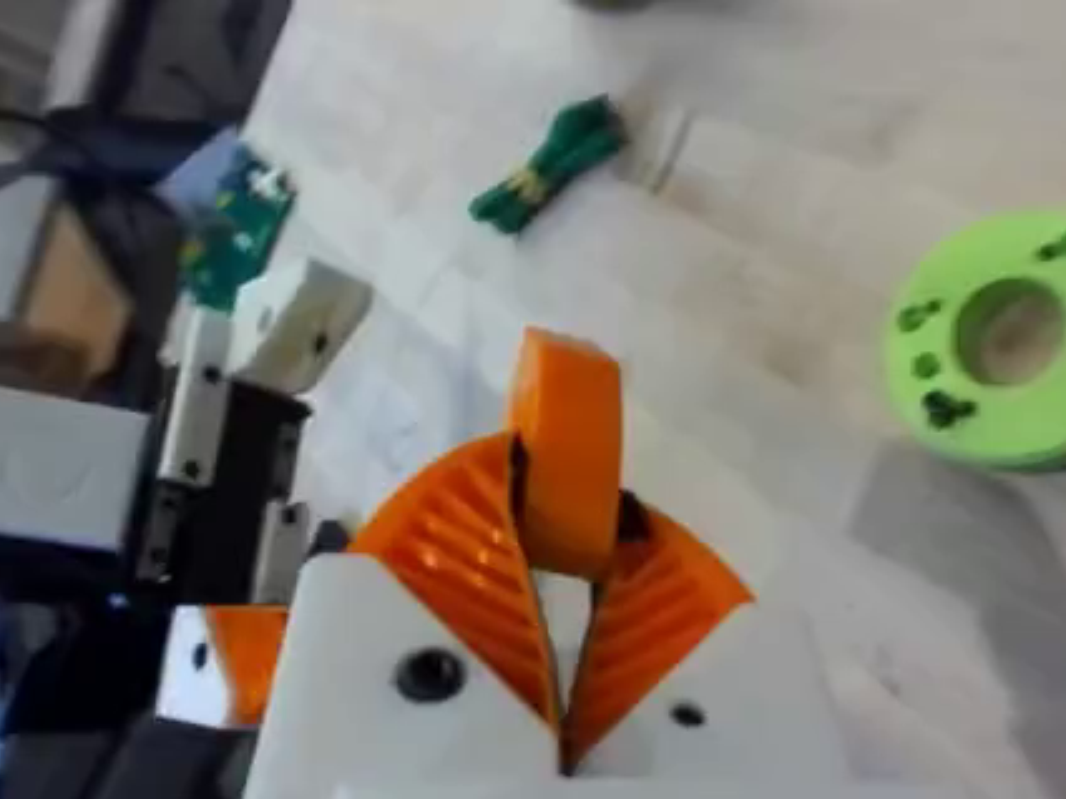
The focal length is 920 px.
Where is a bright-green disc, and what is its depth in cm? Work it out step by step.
Position in the image: (1044, 418)
Endpoints: (1032, 212), (1032, 468)
Apparent size = 468 - 212 = 256 px
Actual size: about 8.6 cm
Depth = focal length * actual size / apparent size = 920 * 8.6 / 256 = 30.9 cm
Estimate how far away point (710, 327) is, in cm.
42.0
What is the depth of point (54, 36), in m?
2.266
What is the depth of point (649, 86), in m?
0.484
